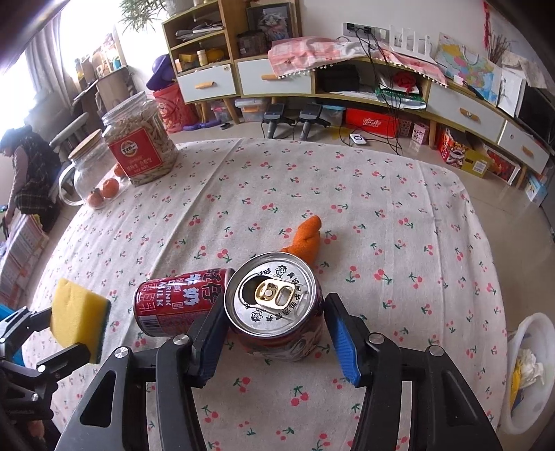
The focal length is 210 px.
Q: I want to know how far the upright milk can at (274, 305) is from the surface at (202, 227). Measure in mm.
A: 170
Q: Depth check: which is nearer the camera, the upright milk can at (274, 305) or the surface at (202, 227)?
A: upright milk can at (274, 305)
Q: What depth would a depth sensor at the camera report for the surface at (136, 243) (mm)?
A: 232
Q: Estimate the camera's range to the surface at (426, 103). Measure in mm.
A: 633
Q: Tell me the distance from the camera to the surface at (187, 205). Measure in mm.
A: 254
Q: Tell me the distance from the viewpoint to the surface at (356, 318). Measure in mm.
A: 91
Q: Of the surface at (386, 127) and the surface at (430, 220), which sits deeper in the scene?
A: surface at (386, 127)
